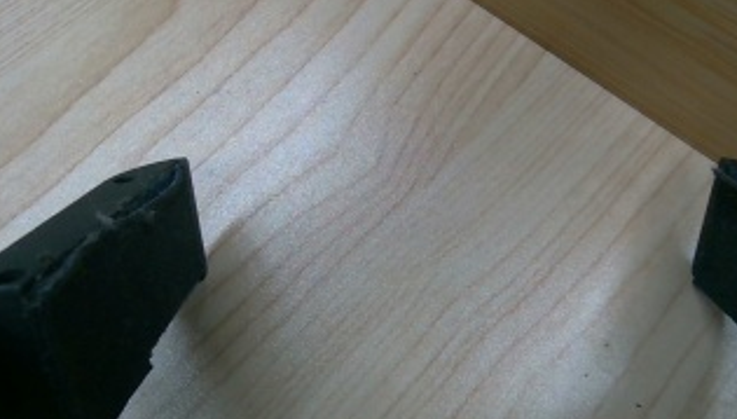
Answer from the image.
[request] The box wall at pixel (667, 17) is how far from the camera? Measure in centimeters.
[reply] 8 centimeters.
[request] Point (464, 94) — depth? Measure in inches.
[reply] 4 inches.
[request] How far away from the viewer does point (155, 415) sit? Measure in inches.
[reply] 4 inches.
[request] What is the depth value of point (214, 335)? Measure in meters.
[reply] 0.09 meters.
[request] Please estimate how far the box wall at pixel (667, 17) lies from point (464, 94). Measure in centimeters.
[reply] 4 centimeters.
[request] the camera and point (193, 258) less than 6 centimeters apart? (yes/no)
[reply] No.
